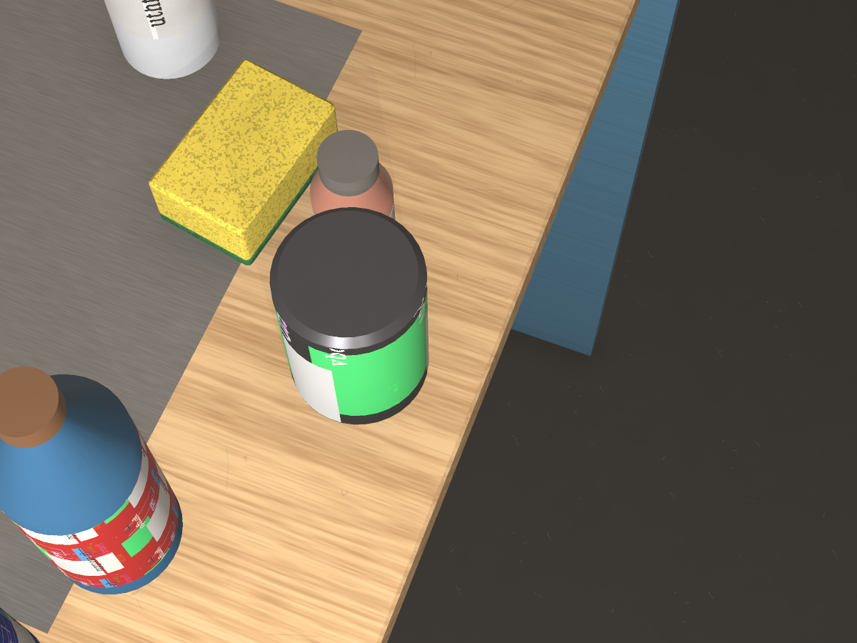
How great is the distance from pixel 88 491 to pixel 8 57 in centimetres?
35.6

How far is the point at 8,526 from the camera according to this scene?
739mm

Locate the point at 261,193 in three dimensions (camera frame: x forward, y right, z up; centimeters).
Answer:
(77.0, -9.0, 6.9)

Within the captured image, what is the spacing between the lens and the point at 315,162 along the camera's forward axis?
808 mm

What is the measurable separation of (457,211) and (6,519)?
0.962 ft

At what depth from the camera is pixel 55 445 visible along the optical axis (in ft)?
1.921

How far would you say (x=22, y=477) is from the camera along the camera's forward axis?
59.3cm

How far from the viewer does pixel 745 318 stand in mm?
1736

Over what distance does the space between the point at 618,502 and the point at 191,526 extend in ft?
3.191

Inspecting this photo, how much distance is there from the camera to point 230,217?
76.5 cm

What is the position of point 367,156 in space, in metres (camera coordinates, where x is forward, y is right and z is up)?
(0.700, -0.030, 0.080)

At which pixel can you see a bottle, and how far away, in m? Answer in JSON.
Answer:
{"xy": [84, 481], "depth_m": 0.601}

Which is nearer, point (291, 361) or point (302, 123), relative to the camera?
point (291, 361)

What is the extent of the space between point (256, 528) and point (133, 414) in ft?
0.302

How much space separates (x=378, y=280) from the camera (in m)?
0.672

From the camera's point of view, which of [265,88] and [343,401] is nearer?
[343,401]

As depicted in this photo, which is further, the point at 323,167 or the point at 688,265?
the point at 688,265

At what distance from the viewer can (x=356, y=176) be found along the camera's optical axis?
695mm
